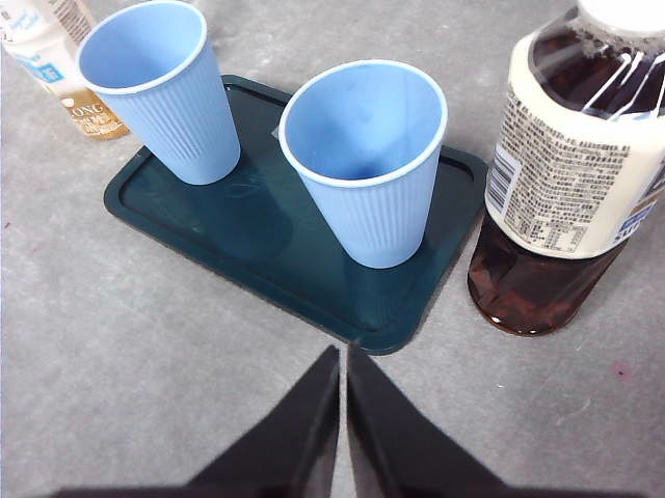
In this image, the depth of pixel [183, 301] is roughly three hundred twenty-two millimetres.
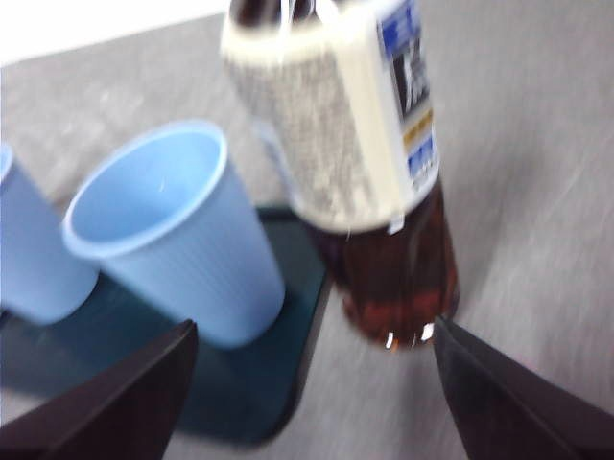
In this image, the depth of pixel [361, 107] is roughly one hundred nineteen millimetres.
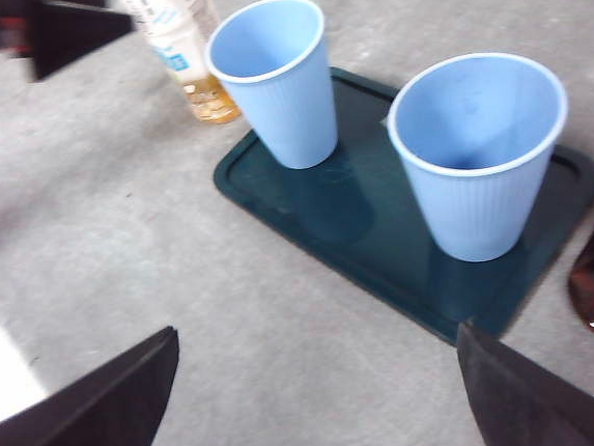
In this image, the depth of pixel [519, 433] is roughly eighty-nine millimetres.
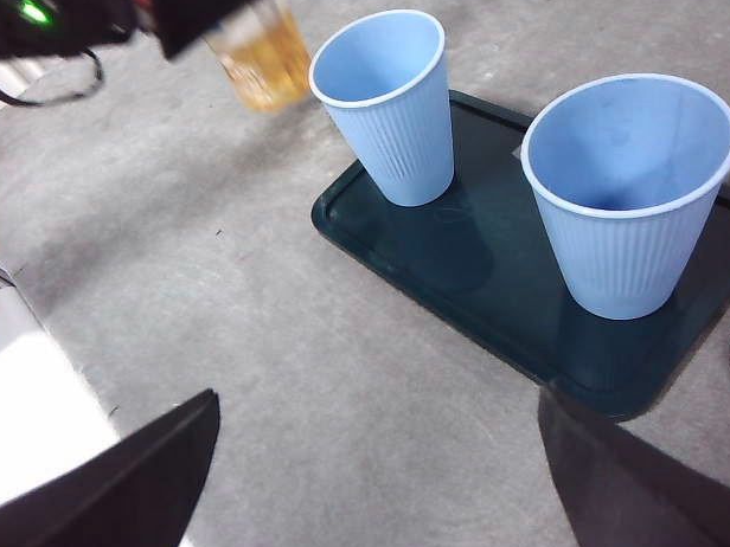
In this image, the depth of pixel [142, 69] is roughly six hundred sixty-one millimetres.
